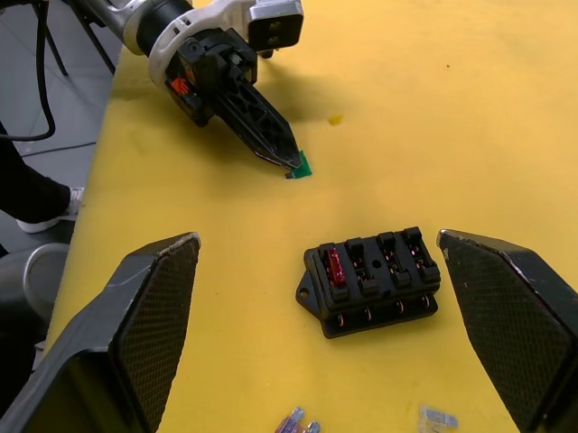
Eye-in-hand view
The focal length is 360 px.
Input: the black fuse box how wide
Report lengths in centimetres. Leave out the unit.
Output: 4.8
